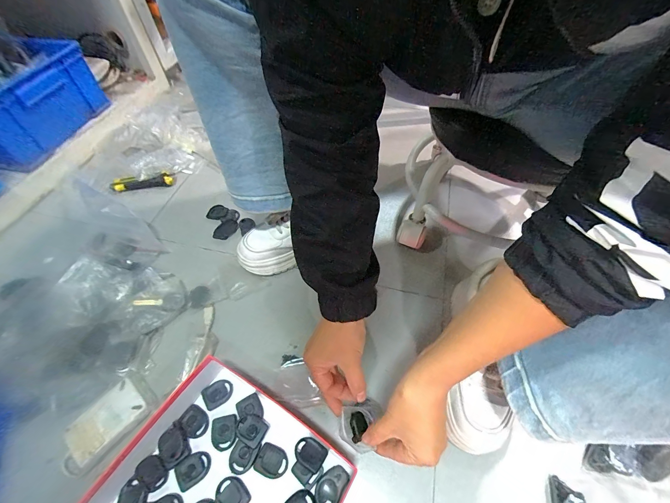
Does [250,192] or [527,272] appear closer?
[527,272]

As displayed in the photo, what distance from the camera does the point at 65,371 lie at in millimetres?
424

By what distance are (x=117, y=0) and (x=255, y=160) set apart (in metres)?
0.685

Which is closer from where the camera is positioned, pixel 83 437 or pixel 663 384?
pixel 663 384

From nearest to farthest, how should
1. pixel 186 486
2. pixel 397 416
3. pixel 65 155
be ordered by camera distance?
1. pixel 397 416
2. pixel 186 486
3. pixel 65 155

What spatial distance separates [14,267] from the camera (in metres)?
0.517

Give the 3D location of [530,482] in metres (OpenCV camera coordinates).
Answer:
(0.237, 0.279, 0.359)

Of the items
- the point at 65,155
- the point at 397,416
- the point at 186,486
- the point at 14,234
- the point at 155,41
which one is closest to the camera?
the point at 397,416

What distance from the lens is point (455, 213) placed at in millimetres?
627

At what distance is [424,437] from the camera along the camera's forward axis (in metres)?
0.273

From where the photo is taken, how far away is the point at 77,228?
0.587 metres

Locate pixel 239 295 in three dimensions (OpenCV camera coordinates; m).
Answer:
(-0.161, 0.073, 0.499)

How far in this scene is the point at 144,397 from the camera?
41.1cm

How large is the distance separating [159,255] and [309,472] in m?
0.432

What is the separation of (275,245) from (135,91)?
27.83 inches

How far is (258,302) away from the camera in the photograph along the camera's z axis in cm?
49.7

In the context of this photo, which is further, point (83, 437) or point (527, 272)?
point (83, 437)

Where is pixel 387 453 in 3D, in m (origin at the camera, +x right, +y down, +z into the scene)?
(0.055, 0.213, 0.312)

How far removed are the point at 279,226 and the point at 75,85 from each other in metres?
0.647

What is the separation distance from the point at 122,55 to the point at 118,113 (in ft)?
0.859

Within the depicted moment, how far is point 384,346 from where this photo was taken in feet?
1.516

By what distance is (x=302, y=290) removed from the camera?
1.646 ft

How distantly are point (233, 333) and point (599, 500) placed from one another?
1.656ft
